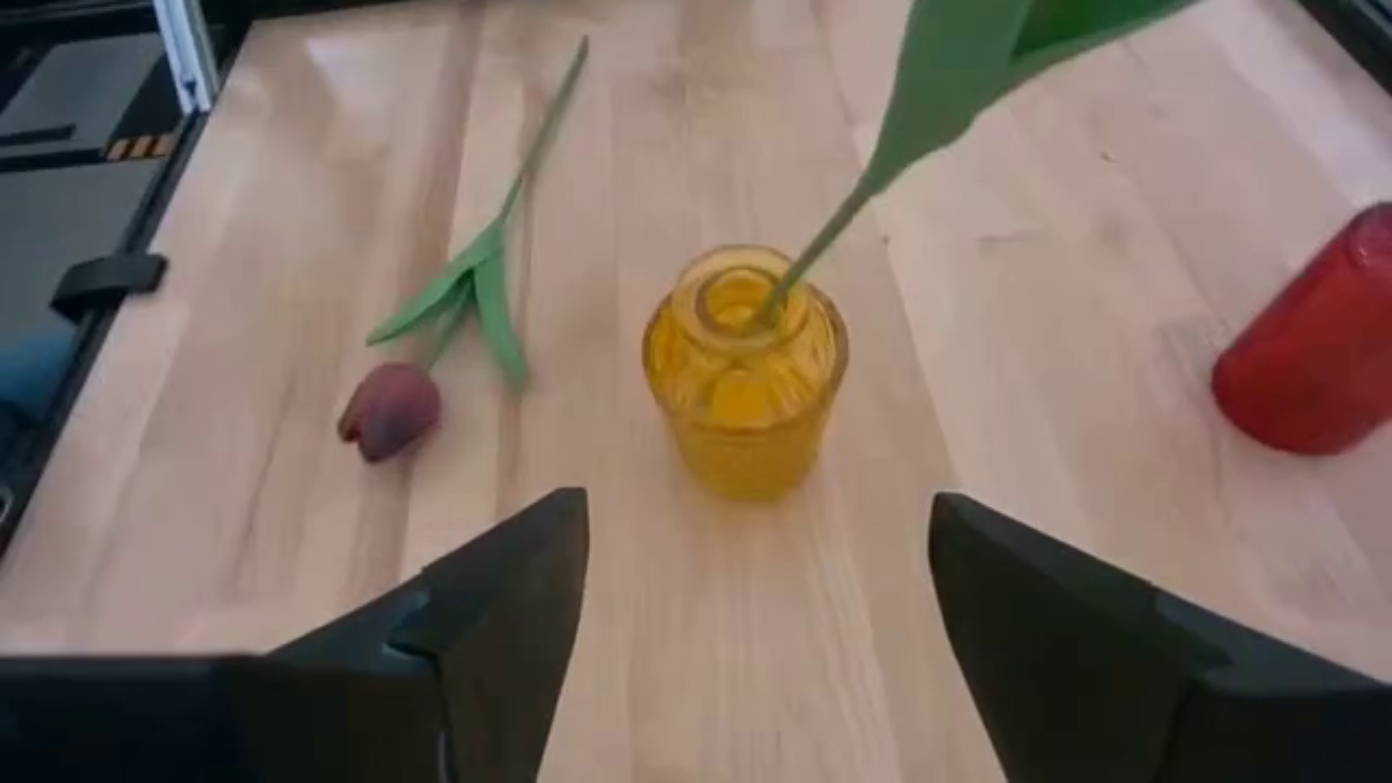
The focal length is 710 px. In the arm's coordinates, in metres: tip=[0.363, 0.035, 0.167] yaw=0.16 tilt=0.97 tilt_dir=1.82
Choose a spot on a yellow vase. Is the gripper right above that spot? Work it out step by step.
Yellow vase: at (747, 373)
Where the gripper would land: (794, 722)
Gap right in the image: about -0.006 m
Gap up in the image: about 0.087 m
Image right, in the arm's axes = (cos(yaw), sin(yaw)) = (cos(0.16), sin(0.16)) = (0.987, 0.159)
Image up, in the arm's axes = (-sin(yaw), cos(yaw)) = (-0.159, 0.987)
Move = gap right * image right + gap up * image up = -0.006 * (0.987, 0.159) + 0.087 * (-0.159, 0.987) = (-0.020, 0.085) m
Goal = tip + move = (0.363, 0.035) + (-0.020, 0.085) = (0.343, 0.120) m
Length of the move = sqrt((-0.020)^2 + 0.085^2) = 0.087 m
Lined up (within 0.02 m)? 0.087 >= 0.02, so no
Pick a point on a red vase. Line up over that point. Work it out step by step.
Red vase: at (1301, 373)
Where the gripper would land: (794, 722)
Gap right in the image: about 0.199 m
Gap up in the image: about 0.111 m
Image right, in the arm's axes = (cos(yaw), sin(yaw)) = (cos(0.16), sin(0.16)) = (0.987, 0.159)
Image up, in the arm's axes = (-sin(yaw), cos(yaw)) = (-0.159, 0.987)
Move = gap right * image right + gap up * image up = 0.199 * (0.987, 0.159) + 0.111 * (-0.159, 0.987) = (0.179, 0.141) m
Goal = tip + move = (0.363, 0.035) + (0.179, 0.141) = (0.542, 0.176) m
Length of the move = sqrt(0.179^2 + 0.141^2) = 0.228 m
Already lined up (within 0.02 m)? 0.228 >= 0.02, so no
